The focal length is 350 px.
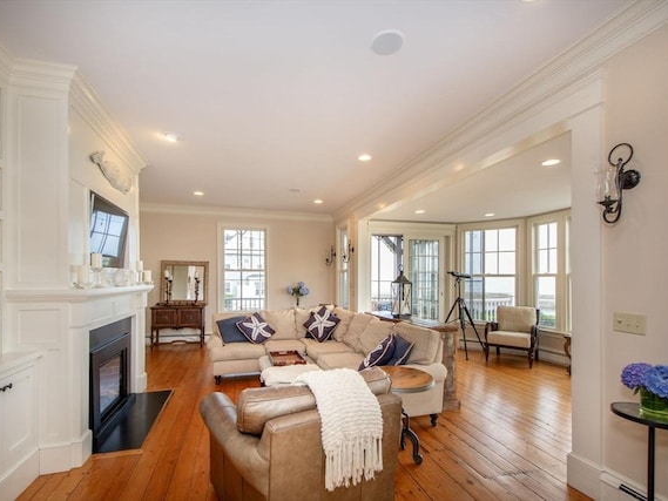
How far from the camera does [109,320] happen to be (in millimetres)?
2955

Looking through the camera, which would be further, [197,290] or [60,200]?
[197,290]

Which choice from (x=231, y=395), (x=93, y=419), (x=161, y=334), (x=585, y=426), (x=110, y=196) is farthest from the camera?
(x=161, y=334)

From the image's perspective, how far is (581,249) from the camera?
7.17 ft

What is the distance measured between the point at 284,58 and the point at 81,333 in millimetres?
2293

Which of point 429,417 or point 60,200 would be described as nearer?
point 60,200

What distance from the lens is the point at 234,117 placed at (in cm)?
294

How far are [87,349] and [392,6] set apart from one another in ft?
9.65

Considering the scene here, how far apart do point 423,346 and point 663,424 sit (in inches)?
71.5

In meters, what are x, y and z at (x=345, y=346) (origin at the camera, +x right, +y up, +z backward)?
(0.14, -1.22, -4.43)

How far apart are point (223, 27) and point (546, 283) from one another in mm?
6291

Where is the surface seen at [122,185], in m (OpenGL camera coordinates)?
(-2.06, 0.63, -3.37)

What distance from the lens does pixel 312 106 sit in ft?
9.06

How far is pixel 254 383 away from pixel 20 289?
2730 millimetres

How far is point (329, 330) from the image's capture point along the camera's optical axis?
4.78 meters

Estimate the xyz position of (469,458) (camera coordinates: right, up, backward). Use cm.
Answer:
(99, -153, -261)

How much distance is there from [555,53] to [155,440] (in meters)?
3.93

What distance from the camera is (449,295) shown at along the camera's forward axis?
7.31 m

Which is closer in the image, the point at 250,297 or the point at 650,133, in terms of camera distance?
the point at 650,133

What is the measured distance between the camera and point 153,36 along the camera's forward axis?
1934 mm

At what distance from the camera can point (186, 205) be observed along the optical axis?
6815 mm

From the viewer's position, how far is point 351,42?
2000 millimetres

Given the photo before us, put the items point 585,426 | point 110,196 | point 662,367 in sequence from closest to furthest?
1. point 662,367
2. point 585,426
3. point 110,196
